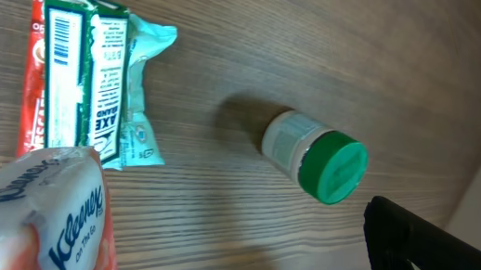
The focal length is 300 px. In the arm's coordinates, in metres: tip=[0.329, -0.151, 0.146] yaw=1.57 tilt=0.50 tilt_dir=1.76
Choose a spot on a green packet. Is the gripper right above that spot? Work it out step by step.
Green packet: at (86, 25)
Where the gripper would land: (125, 107)
Offset right in the image ≈ -0.018 m
Offset up in the image ≈ 0.051 m
Image right, in the arm's axes = (cos(yaw), sin(yaw)) = (cos(1.57), sin(1.57)) = (0.001, 1.000)
Image up, in the arm's axes = (-sin(yaw), cos(yaw)) = (-1.000, 0.001)
Move = offset right · image right + offset up · image up = -0.018 · (0.001, 1.000) + 0.051 · (-1.000, 0.001) = (-0.051, -0.018) m
Goal = tip + move = (0.329, -0.151) + (-0.051, -0.018) = (0.278, -0.169) m
Distance to move = √((-0.051)² + (-0.018)²) = 0.054 m
Lined up (within 0.02 m)? 0.054 ≥ 0.02, so no
